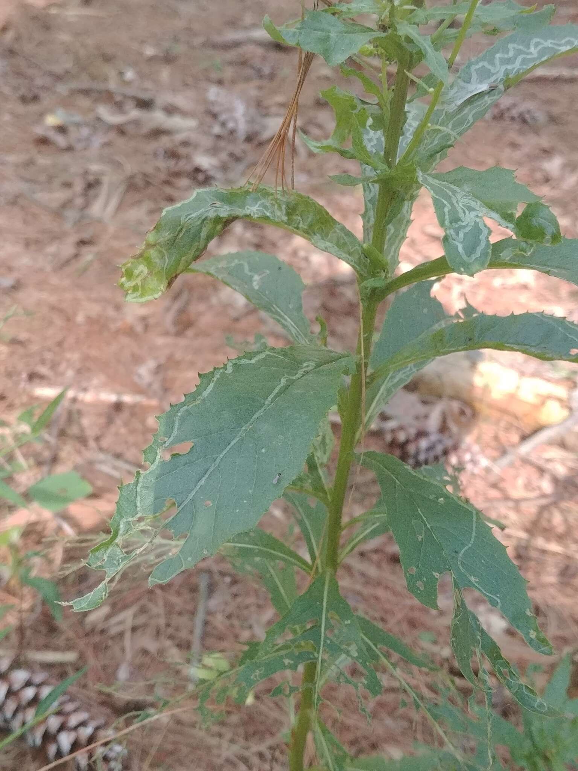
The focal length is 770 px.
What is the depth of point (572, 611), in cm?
45.7
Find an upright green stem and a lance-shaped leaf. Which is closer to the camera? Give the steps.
Upright green stem: at (348, 434), depth ≈ 30.6 cm
Lance-shaped leaf: at (223, 456), depth ≈ 24.3 cm
Depths: 24.3 < 30.6
Closer: lance-shaped leaf
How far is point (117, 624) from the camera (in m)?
0.444
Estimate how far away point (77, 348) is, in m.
0.588
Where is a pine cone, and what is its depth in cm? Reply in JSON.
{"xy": [423, 428], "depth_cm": 55.1}
